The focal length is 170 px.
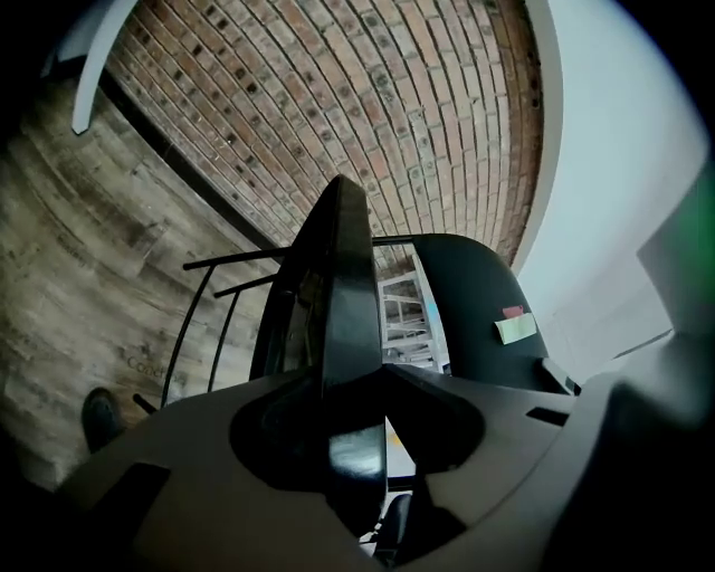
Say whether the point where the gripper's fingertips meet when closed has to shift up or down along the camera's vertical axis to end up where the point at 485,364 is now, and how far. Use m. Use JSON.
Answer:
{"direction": "down", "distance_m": 0.063}

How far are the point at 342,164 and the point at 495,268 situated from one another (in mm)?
560

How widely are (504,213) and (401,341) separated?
818 millimetres

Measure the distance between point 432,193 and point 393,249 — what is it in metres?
0.341

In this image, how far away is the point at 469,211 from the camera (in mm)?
667

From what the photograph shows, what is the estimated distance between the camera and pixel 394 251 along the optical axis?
0.884 metres

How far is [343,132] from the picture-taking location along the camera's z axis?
0.436 m

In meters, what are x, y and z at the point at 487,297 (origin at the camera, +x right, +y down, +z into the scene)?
(0.213, 0.025, 0.231)

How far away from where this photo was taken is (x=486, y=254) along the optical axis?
0.274 meters

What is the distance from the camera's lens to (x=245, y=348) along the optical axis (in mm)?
612

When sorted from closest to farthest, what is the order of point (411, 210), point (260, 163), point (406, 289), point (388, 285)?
point (260, 163) < point (411, 210) < point (388, 285) < point (406, 289)

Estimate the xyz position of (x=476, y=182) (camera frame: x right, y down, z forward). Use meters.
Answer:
(0.504, -0.413, 0.552)

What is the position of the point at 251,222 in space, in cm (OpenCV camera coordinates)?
(-47.6, -27.7, 69.5)

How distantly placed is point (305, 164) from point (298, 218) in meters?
0.240

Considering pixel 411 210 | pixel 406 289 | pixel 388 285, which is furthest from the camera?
pixel 406 289

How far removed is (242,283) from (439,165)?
942mm

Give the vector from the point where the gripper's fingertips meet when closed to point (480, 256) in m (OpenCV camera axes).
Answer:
(0.227, -0.102, 0.162)

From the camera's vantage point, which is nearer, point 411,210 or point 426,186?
point 426,186

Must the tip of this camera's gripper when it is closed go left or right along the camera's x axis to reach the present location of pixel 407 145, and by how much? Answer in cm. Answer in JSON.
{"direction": "right", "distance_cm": 17.0}

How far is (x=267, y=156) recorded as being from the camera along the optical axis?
47.9cm

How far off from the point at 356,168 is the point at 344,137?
11.3 cm

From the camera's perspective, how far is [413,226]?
75.0cm

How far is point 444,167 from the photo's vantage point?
51.9cm

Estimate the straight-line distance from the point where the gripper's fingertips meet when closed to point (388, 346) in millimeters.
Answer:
677

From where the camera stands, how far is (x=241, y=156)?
18.18 inches

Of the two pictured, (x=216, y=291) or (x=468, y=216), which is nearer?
(x=216, y=291)

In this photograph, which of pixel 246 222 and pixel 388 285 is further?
pixel 388 285
